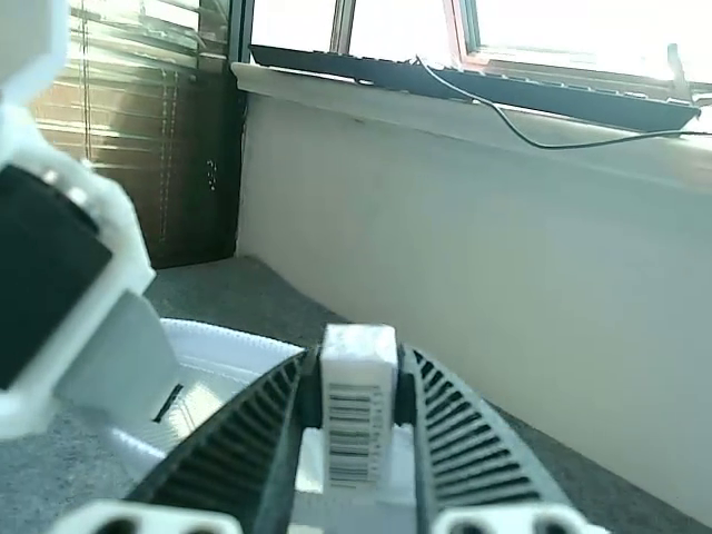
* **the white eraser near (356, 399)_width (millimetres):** 17
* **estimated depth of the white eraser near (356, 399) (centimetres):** 11.9
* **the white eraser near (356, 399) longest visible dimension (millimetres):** 41
